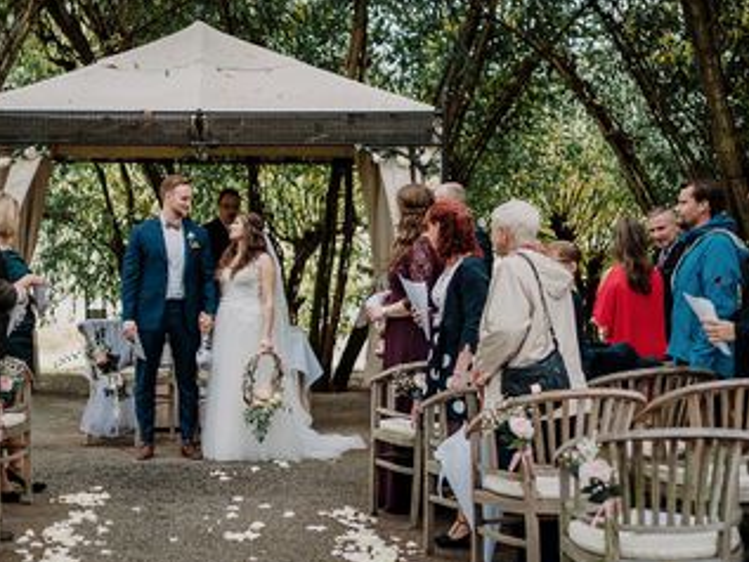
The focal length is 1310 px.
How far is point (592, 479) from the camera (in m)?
4.125
